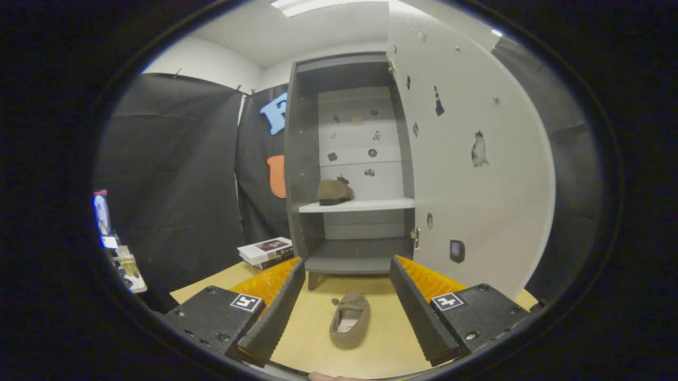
> Next: the point at (342, 230) or the point at (432, 312), which is closer to the camera?
the point at (432, 312)
> Between the shoe cabinet near (296, 159) and the point at (432, 312), what's the distance?
546 mm
> From the camera, how far is the shoe cabinet near (296, 159)?
526 mm
> Compute the depth difference, the point at (344, 83) minus the point at (330, 73).
118 mm
> What's the spatial distance between the point at (237, 169) and the point at (342, 230)?
881 mm
> How far away from the viewer does the point at (250, 141) sit?
1000 mm
